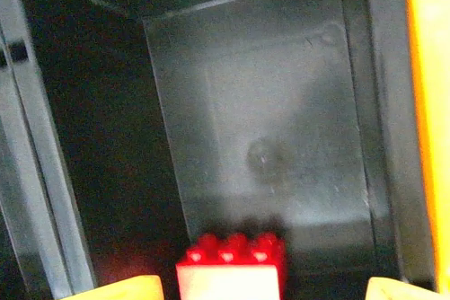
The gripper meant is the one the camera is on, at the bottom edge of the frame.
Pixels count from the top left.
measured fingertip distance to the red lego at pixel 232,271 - 70 mm
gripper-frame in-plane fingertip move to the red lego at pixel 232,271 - left 14 mm, down 42 mm
